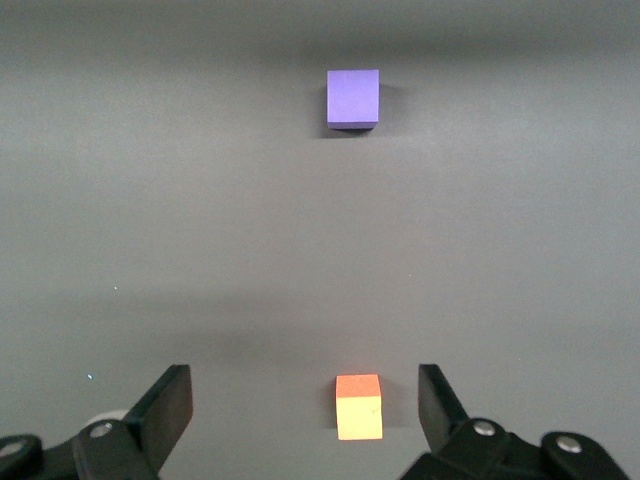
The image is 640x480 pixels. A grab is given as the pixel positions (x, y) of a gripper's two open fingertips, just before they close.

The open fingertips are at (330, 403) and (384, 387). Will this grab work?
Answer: Yes

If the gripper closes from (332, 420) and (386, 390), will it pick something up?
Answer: Yes

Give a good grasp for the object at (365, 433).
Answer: [[330, 407], [387, 404]]

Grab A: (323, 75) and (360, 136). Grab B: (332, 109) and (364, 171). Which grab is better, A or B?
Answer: A

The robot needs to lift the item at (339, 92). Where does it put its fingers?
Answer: [[320, 102], [384, 102]]

